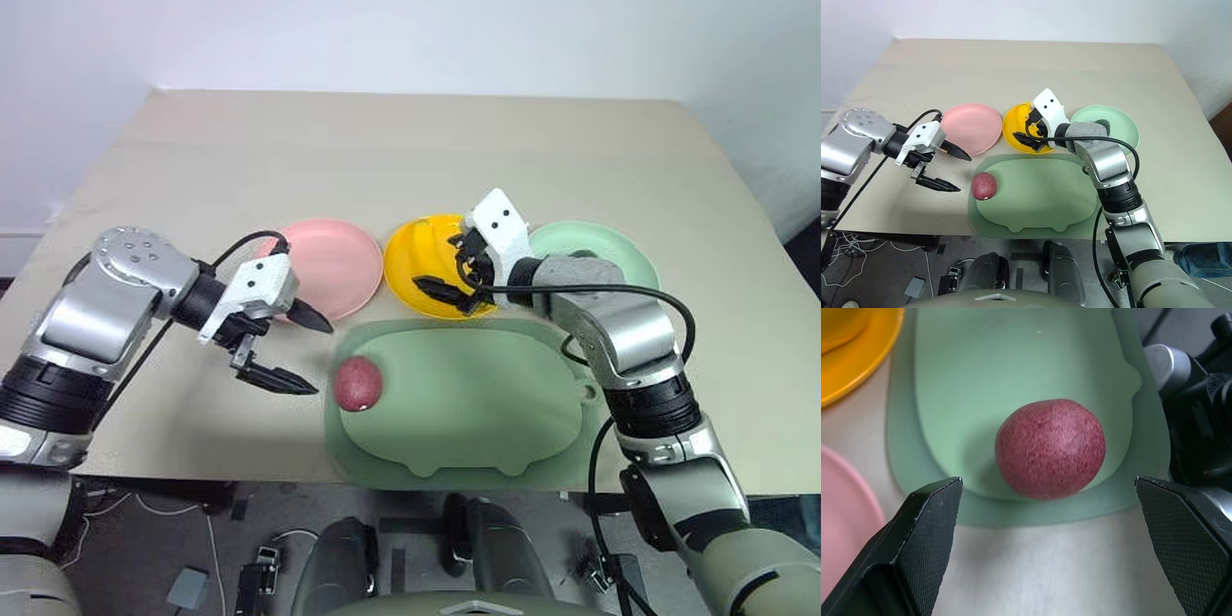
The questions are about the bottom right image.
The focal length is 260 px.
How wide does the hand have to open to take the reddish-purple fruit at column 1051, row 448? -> About 6.0 cm, judging by the image.
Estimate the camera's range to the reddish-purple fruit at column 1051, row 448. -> It's about 12.2 cm away.
